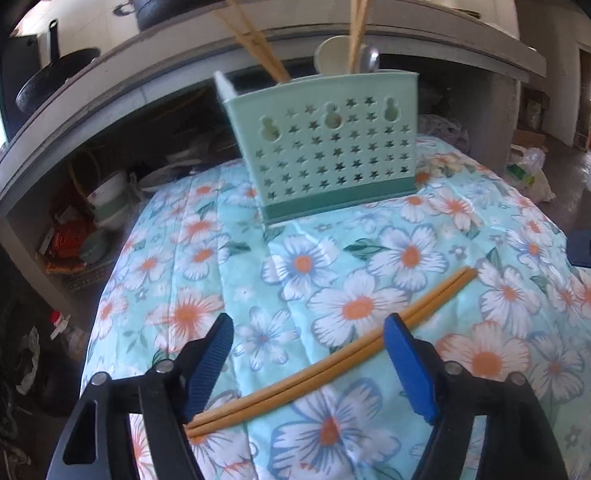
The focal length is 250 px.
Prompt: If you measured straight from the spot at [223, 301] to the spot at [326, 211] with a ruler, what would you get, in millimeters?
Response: 137 millimeters

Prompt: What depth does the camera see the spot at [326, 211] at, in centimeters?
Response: 25.7 centimeters

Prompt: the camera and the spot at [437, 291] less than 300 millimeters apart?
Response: Yes

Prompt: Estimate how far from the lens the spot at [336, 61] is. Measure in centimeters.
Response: 20.7 centimeters

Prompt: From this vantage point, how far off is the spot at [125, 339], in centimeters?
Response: 16.4 centimeters

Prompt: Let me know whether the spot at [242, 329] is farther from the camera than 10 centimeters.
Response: Yes

